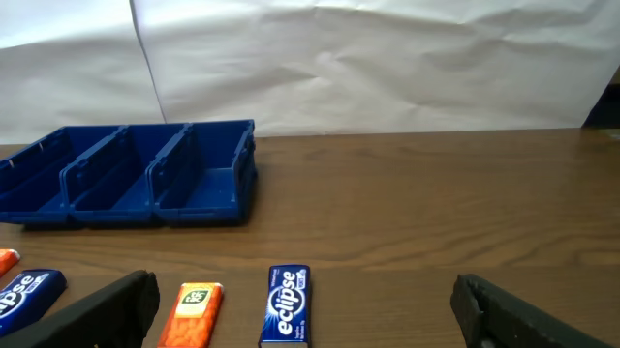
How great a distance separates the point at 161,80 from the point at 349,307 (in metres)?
0.478

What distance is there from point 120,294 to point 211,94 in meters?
0.512

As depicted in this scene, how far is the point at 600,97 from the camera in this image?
0.555 meters

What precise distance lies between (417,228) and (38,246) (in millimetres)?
445

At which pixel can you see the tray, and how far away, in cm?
(126, 179), 45.4 cm

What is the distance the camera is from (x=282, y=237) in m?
0.365

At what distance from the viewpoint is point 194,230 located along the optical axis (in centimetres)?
38.1

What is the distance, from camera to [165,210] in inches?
13.93

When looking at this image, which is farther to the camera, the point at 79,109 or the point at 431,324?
the point at 79,109

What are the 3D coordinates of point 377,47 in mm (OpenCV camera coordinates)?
(109, -204, 498)

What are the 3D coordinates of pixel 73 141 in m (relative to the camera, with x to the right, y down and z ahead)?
(-0.349, -0.053, 0.467)

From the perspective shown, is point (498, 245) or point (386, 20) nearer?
point (498, 245)

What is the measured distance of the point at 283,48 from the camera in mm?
501

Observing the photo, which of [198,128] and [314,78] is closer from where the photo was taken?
[198,128]

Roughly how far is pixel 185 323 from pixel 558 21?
0.653 m

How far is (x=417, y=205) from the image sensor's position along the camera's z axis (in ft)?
1.326

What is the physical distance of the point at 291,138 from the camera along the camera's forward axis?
60.0cm

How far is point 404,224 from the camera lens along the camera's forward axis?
0.373m
